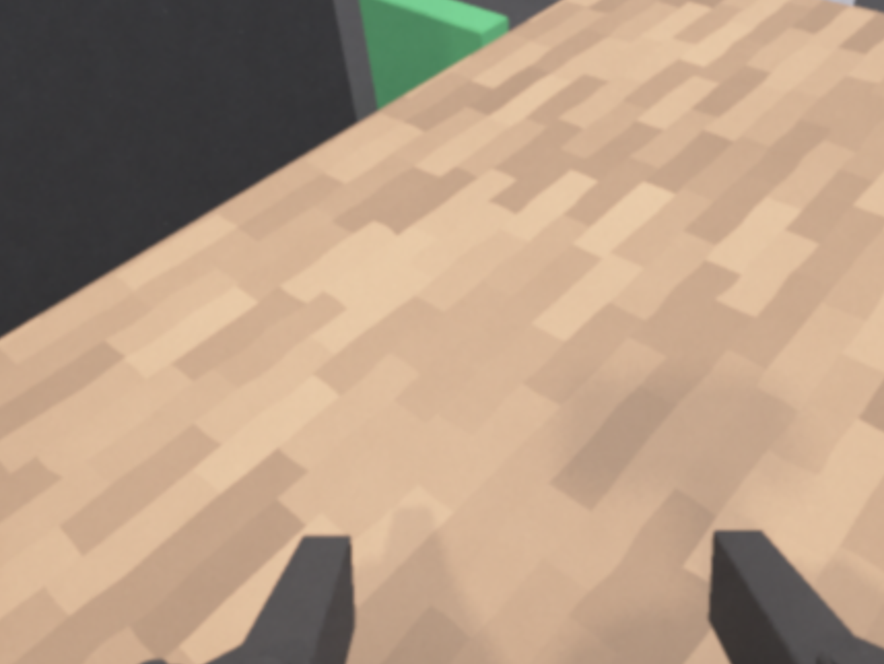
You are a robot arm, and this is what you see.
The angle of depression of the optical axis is 45°.
